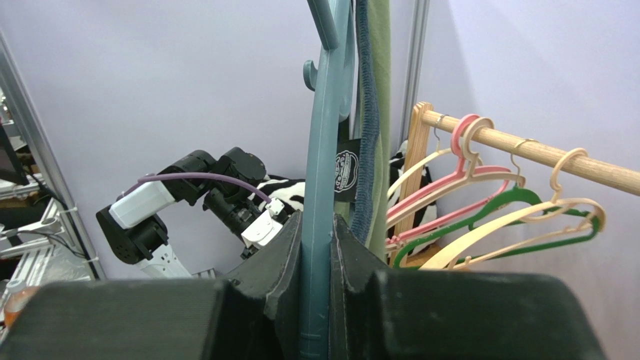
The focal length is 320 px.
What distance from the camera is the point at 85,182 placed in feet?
2.651

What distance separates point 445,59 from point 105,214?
37.80 inches

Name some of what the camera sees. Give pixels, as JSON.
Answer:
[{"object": "grey-blue plastic hanger", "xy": [325, 135]}]

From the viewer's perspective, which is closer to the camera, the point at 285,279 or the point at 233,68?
the point at 285,279

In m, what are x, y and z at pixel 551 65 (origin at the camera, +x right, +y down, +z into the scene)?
(0.518, -0.250, 0.700)

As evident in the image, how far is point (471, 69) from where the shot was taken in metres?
0.882

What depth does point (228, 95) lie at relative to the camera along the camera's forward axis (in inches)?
33.81

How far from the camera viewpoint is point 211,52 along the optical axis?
79.7 cm

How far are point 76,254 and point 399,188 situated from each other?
86.2 cm

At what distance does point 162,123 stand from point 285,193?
1.239 feet

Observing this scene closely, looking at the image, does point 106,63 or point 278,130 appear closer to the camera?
point 106,63

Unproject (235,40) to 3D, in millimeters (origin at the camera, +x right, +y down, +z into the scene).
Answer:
(-202, -349, 808)

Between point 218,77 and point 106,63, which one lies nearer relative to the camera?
point 106,63

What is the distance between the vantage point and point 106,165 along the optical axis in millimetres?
811

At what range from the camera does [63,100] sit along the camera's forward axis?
0.718 meters

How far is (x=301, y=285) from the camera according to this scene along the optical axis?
0.106 metres

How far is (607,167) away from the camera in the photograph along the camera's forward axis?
41.1cm

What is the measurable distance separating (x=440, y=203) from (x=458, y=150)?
0.552 m
